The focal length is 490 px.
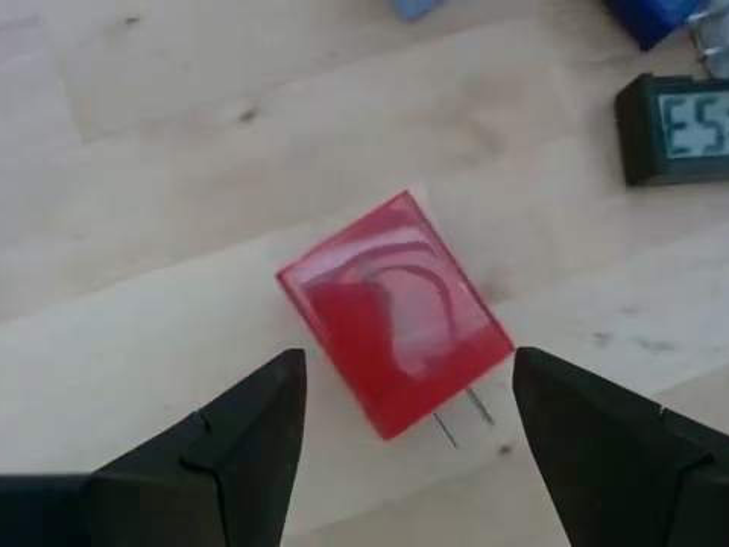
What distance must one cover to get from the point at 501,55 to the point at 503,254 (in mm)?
73

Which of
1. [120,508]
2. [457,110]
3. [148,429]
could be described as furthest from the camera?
[457,110]

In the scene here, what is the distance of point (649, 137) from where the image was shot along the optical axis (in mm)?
166

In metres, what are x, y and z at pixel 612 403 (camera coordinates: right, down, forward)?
(0.038, 0.020, 0.076)

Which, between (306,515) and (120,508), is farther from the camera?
(306,515)

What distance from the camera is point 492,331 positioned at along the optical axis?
13.6cm

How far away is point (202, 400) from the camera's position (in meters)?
0.156

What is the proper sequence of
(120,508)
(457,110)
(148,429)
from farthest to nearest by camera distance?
(457,110) > (148,429) > (120,508)

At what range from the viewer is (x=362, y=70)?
172 mm

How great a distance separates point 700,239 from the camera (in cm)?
17.9

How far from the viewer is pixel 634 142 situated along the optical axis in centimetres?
17.1

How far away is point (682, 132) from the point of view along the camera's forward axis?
16.7cm

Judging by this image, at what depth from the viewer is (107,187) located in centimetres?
16.0

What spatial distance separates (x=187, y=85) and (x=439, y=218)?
3.80 inches

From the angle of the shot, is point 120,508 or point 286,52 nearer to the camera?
point 120,508

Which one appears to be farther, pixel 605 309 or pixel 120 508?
pixel 605 309

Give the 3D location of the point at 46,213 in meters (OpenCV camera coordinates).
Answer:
(-0.103, -0.019, 0.157)

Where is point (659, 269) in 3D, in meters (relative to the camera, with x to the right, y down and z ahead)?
(0.106, -0.001, 0.176)

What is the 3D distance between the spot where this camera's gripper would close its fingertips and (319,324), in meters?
0.033

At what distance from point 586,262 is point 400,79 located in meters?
0.092

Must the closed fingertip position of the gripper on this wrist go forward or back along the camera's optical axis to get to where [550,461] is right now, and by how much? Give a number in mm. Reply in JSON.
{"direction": "back", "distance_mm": 20}

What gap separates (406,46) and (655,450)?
15.4cm

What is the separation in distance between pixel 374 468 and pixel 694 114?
16.2 centimetres

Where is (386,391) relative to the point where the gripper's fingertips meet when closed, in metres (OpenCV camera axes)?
(-0.004, 0.011, 0.022)

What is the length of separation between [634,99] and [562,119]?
2.4cm

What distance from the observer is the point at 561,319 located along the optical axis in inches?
6.71

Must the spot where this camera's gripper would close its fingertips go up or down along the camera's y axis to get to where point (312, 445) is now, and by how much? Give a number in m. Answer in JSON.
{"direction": "down", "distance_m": 0.035}
